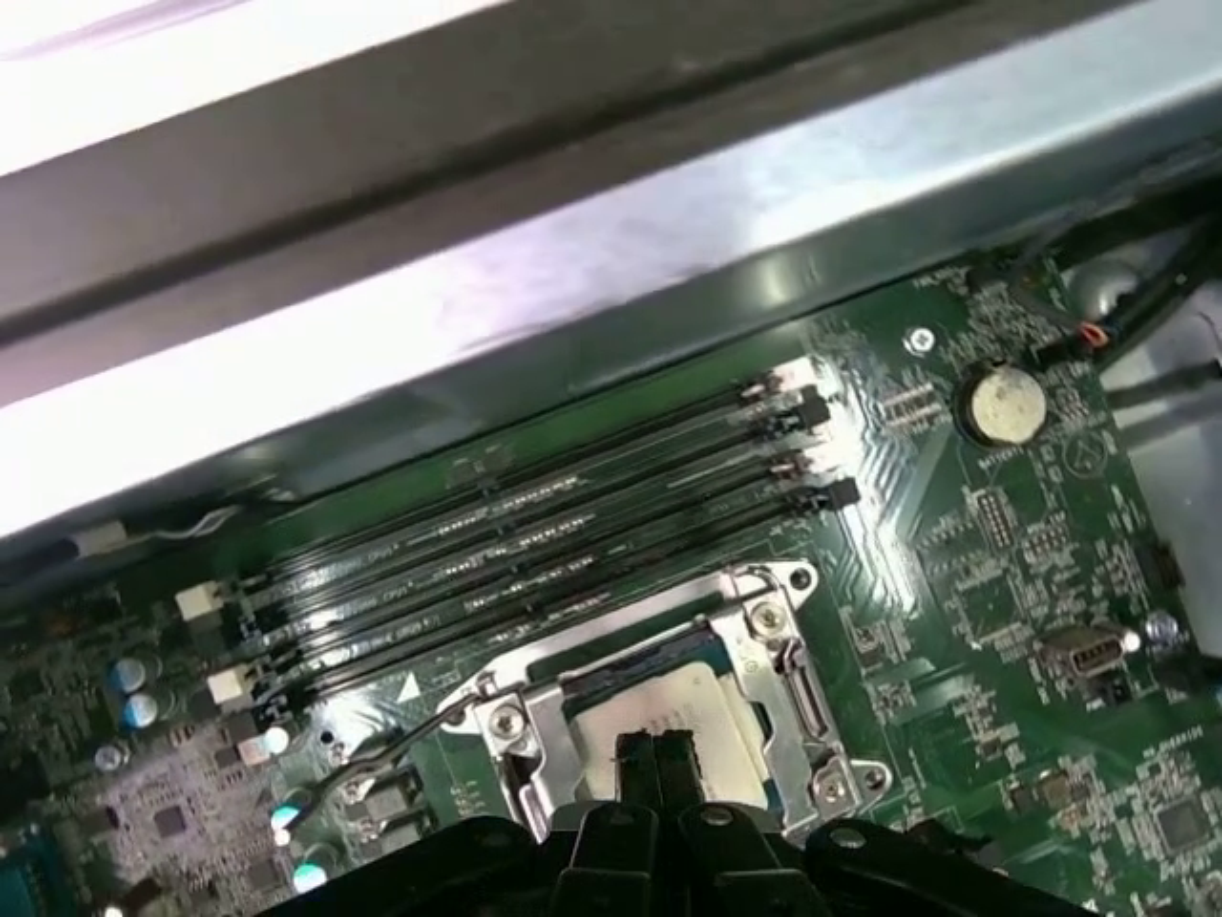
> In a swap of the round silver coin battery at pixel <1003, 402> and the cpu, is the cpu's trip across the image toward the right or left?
Right
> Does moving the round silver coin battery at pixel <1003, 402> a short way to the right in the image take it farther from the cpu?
Yes
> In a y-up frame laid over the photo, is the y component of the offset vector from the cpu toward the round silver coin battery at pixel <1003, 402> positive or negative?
Positive
